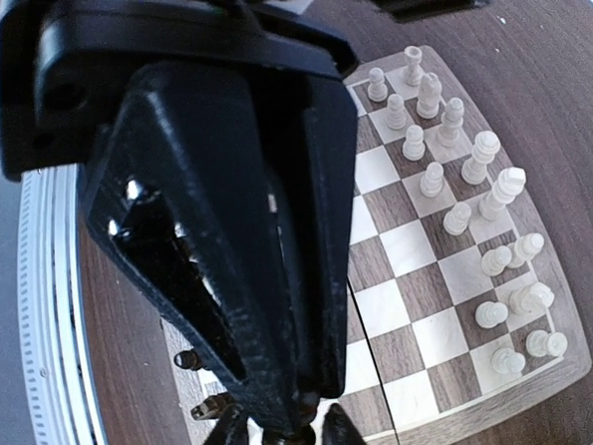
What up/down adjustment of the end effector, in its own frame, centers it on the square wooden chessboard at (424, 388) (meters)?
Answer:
0.070 m down
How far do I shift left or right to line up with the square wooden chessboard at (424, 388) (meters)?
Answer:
0.087 m to the right
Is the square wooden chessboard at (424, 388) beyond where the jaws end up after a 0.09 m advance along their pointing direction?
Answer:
no
